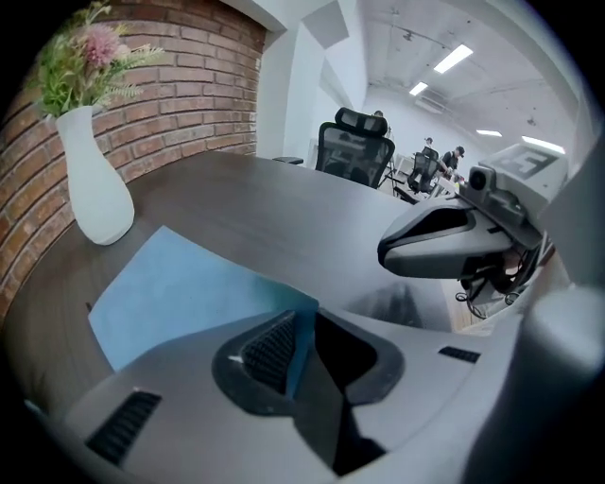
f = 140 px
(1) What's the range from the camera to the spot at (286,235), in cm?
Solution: I'd estimate 20.0 cm.
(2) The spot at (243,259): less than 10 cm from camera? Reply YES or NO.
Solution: NO.
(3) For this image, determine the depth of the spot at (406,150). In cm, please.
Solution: I'd estimate 342.0 cm.
